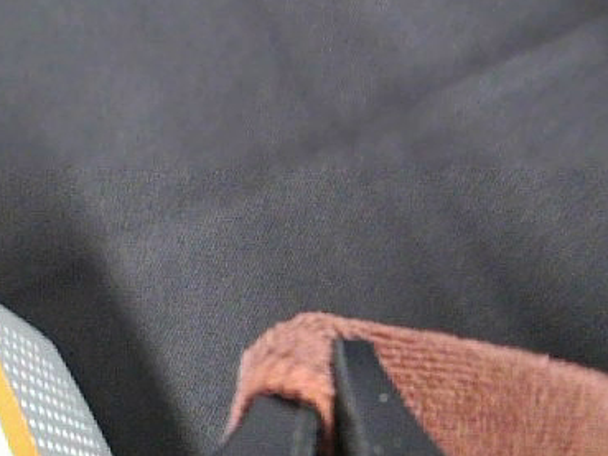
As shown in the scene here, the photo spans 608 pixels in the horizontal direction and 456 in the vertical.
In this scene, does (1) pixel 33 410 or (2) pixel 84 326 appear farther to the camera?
(2) pixel 84 326

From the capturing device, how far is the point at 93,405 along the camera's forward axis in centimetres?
50.8

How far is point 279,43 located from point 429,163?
14.4 centimetres

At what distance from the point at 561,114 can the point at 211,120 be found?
9.44 inches

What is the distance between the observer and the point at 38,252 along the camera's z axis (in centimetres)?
54.8

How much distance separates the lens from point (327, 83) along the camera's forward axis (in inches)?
22.48

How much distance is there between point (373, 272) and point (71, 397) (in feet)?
0.64

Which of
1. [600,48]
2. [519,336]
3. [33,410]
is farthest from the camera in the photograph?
[600,48]

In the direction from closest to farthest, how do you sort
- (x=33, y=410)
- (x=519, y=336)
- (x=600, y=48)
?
(x=33, y=410) → (x=519, y=336) → (x=600, y=48)

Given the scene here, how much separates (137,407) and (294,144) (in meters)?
0.20

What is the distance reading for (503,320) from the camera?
0.50m

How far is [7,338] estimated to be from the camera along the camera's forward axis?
1.284 feet

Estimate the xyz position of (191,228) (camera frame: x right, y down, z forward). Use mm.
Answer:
(-75, 0, 543)

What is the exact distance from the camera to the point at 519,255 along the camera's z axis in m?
0.51

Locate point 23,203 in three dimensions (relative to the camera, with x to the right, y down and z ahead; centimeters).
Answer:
(-19.1, -1.7, 56.2)

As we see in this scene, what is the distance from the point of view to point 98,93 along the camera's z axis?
1.926ft

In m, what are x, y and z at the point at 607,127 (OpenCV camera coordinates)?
(0.202, -0.067, 0.537)

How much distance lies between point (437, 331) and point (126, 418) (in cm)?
19.7

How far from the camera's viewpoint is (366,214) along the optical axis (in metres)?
0.53

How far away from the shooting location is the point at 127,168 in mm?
563

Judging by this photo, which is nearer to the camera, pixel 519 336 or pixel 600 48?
pixel 519 336

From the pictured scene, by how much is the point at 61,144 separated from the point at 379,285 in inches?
9.69

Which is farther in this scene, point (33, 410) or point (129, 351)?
point (129, 351)
